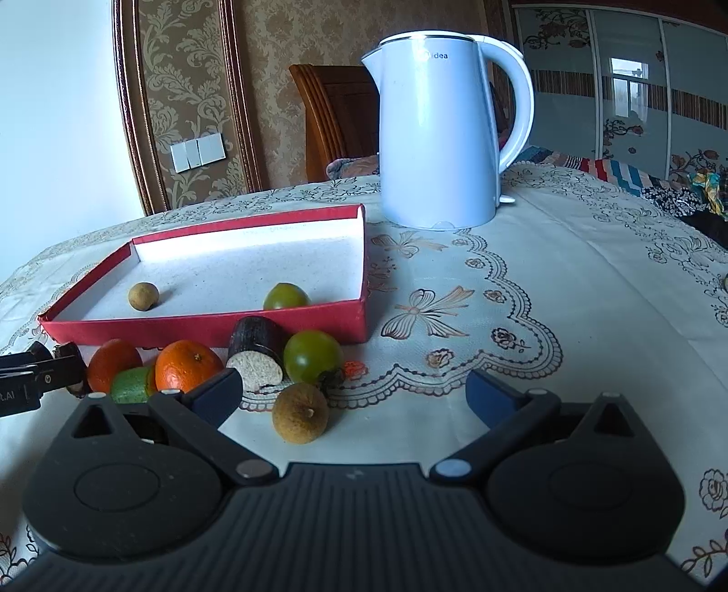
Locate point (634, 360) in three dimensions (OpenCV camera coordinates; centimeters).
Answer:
(18.6, 4.8, 16.3)

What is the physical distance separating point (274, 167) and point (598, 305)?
119.2cm

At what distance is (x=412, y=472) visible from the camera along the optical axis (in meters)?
0.055

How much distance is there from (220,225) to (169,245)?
0.268 ft

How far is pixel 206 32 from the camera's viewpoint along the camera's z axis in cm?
79.1

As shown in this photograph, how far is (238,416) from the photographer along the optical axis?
0.177 meters

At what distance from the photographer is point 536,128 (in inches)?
114.48

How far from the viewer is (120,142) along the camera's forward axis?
75.9cm

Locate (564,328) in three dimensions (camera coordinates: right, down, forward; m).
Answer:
(0.149, 0.028, 0.204)

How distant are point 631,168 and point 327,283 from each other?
207.4 cm

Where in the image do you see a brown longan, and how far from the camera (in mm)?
(301, 412), 151 mm

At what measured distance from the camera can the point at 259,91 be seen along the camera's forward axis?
105.5cm

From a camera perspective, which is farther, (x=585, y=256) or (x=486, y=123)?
(x=486, y=123)

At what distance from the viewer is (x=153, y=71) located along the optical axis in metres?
0.731

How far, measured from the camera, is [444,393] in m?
0.175

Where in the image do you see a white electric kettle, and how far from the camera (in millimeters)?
(438,132), 338 millimeters

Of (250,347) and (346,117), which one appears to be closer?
(250,347)

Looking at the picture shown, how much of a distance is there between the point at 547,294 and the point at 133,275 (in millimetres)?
457

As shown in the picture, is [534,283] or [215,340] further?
[534,283]
